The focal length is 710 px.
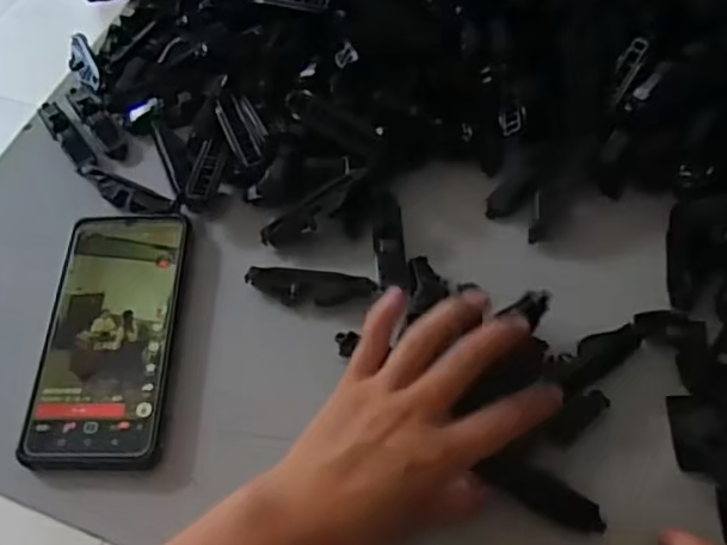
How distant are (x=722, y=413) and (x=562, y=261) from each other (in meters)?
0.129

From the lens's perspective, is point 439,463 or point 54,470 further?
point 54,470

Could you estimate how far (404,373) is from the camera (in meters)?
0.343

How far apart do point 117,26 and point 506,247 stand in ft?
1.204

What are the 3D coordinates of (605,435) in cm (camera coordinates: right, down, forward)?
(13.1, 8.9, 39.6)

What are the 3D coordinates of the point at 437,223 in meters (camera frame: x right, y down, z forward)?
(0.050, -0.033, 0.486)

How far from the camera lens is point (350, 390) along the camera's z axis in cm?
35.5

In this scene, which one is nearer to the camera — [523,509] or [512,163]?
[523,509]

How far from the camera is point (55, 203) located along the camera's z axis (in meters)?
0.486

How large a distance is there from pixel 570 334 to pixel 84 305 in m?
0.296

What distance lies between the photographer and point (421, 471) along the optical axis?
325 mm

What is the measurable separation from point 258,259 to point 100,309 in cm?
10.5

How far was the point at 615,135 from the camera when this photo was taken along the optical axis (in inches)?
18.91

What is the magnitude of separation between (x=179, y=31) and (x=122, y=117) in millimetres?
90

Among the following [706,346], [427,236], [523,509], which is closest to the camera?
[523,509]

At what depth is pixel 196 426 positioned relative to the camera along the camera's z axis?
409 mm

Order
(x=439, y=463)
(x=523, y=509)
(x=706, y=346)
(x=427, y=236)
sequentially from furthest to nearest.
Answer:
(x=427, y=236) → (x=706, y=346) → (x=523, y=509) → (x=439, y=463)

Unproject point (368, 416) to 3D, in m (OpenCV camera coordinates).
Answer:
(0.002, 0.069, 0.342)

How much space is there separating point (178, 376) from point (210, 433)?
0.041 meters

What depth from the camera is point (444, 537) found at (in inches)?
14.39

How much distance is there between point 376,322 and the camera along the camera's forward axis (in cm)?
36.8

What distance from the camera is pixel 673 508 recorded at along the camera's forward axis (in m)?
0.380
